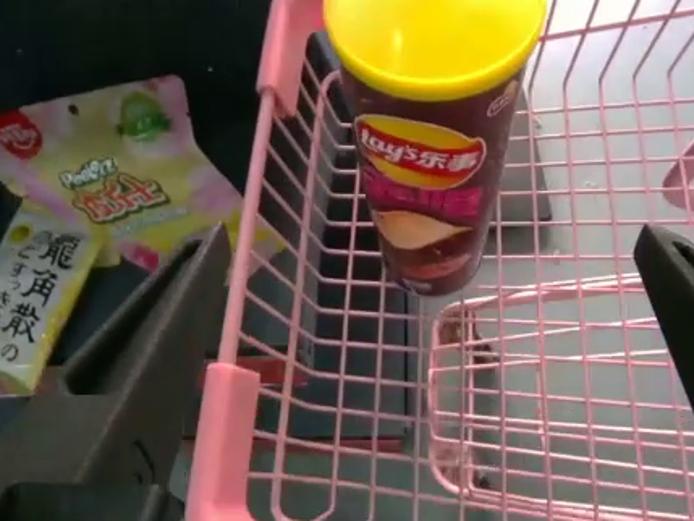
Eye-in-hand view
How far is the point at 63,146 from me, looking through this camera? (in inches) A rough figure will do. 15 inches.
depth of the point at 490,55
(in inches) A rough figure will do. 6 inches.
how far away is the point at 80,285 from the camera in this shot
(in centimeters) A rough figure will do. 54 centimeters.
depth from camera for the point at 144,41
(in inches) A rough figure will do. 21 inches.
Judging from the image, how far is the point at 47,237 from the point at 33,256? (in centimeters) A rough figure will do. 2 centimeters.
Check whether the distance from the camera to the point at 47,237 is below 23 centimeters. No.
